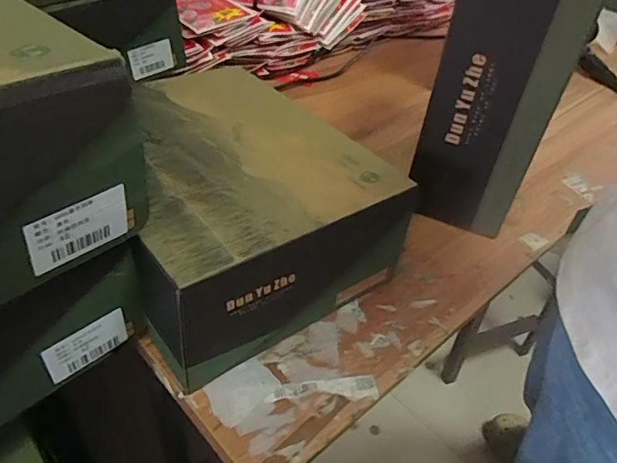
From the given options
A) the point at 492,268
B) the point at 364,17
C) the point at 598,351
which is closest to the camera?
the point at 598,351

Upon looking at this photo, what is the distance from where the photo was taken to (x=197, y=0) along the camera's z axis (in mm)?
901

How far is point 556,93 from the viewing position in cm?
51.3

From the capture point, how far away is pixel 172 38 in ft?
2.406

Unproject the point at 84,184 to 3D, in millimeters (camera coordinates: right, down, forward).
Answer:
(-134, -28, 297)

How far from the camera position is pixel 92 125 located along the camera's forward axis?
28.0 centimetres

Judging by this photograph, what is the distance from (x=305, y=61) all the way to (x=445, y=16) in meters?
0.474

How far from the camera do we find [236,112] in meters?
0.544

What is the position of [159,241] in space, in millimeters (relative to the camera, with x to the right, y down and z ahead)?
(-112, 7, 374)

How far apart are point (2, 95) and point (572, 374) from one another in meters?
0.448

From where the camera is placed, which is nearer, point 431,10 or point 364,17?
point 364,17

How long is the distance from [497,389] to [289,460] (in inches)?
43.71

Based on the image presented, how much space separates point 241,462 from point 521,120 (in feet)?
1.427

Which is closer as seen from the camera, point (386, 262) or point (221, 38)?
point (386, 262)

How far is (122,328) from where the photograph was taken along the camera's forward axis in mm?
419

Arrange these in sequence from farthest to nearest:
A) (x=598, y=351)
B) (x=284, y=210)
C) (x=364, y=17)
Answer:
(x=364, y=17), (x=284, y=210), (x=598, y=351)

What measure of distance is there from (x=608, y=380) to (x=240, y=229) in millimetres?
288

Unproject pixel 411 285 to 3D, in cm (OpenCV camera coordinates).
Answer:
(11.6, 6.1, 55.2)

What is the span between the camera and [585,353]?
1.199 feet

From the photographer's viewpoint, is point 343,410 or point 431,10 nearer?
point 343,410

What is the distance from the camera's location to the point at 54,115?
26.0 cm

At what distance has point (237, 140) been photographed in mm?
494

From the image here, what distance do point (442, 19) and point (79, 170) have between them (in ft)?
3.879
